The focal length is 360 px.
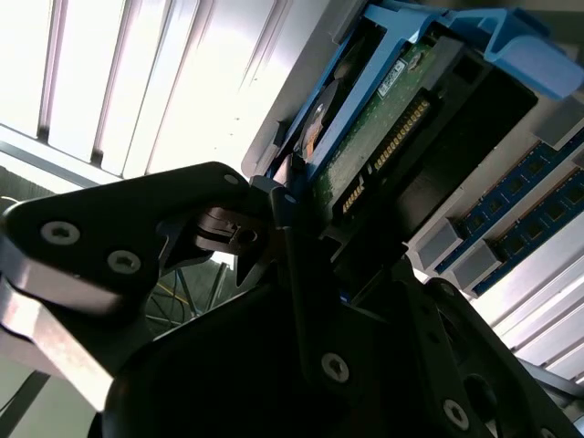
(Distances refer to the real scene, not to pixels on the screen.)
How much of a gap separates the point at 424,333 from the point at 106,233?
7.4 centimetres

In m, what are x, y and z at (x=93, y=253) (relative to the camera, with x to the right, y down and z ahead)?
(-0.038, 0.007, 0.068)

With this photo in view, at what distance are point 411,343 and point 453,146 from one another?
0.048 m

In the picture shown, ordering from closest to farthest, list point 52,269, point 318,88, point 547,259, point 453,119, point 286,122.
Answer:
point 52,269 < point 453,119 < point 318,88 < point 286,122 < point 547,259

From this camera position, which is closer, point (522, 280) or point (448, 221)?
point (448, 221)

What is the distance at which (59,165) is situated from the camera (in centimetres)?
27.2

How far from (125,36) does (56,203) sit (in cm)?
19.1

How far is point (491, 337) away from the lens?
0.107 m

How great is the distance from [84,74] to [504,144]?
0.277 meters

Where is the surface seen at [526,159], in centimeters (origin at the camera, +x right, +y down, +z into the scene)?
(15.2, -3.7, 23.1)

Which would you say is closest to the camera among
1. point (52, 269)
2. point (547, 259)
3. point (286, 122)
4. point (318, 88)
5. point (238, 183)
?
point (52, 269)

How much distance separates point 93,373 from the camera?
2.45 inches

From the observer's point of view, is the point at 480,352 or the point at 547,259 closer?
the point at 480,352

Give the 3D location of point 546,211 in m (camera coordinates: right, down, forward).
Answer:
(0.173, -0.004, 0.242)

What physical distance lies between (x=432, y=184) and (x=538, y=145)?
0.183 meters

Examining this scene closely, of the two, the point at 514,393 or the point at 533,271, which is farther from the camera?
the point at 533,271

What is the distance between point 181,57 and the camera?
22.6 cm

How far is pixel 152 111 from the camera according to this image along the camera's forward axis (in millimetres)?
246

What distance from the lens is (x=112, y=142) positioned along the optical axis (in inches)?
10.26

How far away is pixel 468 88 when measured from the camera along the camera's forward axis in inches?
3.22

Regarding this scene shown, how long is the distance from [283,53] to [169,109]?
3.40 inches

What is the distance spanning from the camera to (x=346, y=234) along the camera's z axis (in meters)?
0.108

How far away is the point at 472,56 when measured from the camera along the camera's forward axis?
8.1 cm
